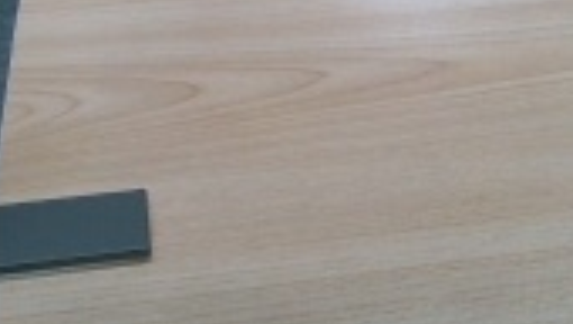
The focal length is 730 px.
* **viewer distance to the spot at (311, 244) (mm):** 170
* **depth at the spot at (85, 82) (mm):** 212
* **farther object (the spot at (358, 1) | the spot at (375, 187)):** spot at (358, 1)
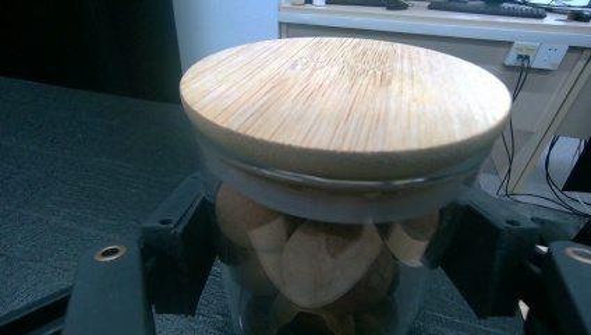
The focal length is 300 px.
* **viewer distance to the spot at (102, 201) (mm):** 448
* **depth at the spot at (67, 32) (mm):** 1227
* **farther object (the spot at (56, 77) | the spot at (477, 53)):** spot at (56, 77)
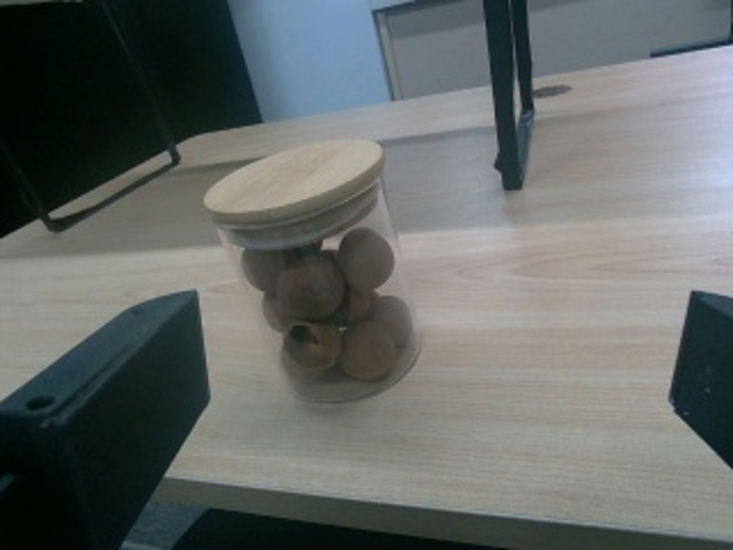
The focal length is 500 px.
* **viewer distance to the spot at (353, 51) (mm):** 1660
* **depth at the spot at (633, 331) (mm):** 184
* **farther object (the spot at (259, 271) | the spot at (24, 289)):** spot at (24, 289)
